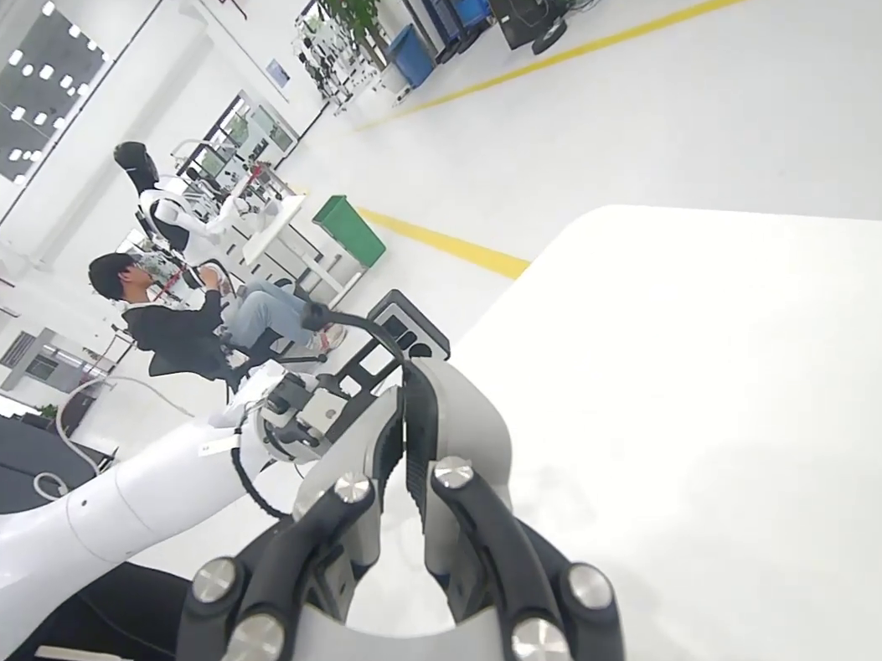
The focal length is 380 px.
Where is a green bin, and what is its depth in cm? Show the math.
Location: (337, 216)
Endpoints: (324, 205), (381, 255)
Apparent size = sqrt((381 - 324)**2 + (255 - 205)**2) = 76 px
Actual size ~ 48.4 cm
Distance = focal length * actual size / apparent size = 380 * 48.4 / 76 = 242.0 cm
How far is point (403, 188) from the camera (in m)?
3.04
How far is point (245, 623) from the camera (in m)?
0.06
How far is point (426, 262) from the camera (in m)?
2.15
